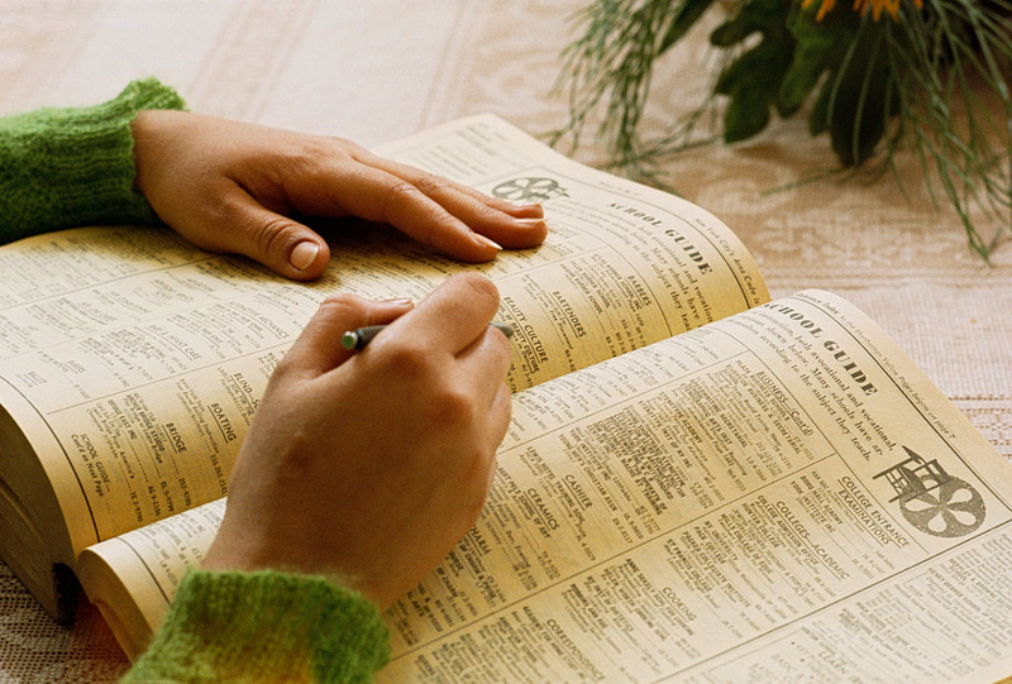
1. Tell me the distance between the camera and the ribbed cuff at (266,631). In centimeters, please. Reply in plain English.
It's 47.4cm away.
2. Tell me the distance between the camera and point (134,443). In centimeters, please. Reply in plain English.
It's 55.0cm away.
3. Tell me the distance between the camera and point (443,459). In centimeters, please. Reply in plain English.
It's 50.1cm away.
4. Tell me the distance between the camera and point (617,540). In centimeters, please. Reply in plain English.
It's 54.1cm away.
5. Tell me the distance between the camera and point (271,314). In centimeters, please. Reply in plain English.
It's 61.9cm away.
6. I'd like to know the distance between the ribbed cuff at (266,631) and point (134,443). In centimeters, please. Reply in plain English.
Estimated: 11.0cm.
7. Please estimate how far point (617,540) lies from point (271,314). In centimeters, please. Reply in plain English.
They're about 17.5cm apart.
